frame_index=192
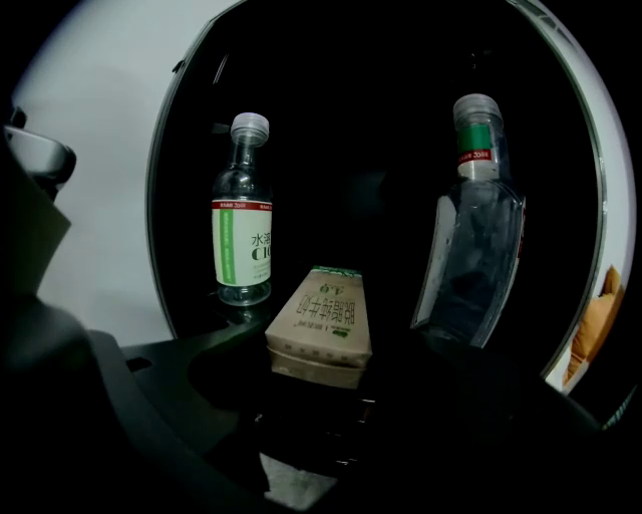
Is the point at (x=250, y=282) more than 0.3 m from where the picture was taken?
nope

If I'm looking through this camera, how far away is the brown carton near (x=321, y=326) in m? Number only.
0.078

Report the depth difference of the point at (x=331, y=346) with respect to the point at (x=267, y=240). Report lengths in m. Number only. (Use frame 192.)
-0.089

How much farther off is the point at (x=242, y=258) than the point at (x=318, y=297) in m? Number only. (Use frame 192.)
0.036

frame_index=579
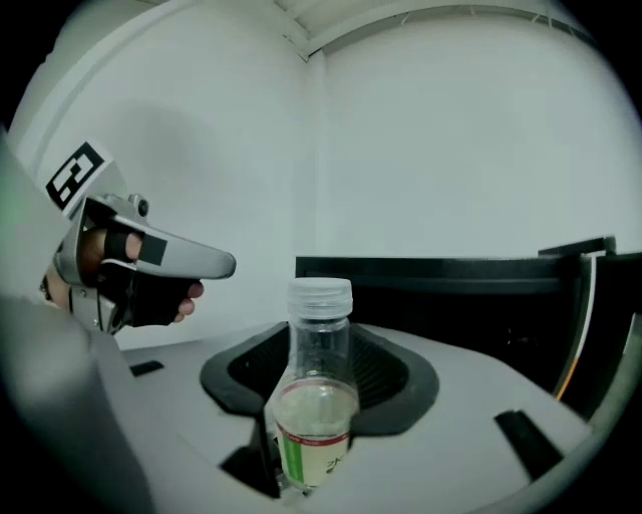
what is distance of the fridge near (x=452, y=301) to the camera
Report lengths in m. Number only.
0.119

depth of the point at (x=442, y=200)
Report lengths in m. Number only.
0.375

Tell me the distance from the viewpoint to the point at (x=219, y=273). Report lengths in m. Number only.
0.109

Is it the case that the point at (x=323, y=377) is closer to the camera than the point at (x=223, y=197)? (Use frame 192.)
yep

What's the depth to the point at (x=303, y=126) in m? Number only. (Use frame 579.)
0.672

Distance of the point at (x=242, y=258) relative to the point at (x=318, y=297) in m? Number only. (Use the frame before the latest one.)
0.087

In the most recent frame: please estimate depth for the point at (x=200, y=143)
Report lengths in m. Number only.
0.345

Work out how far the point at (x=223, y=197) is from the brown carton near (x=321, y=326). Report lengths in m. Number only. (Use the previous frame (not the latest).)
0.138

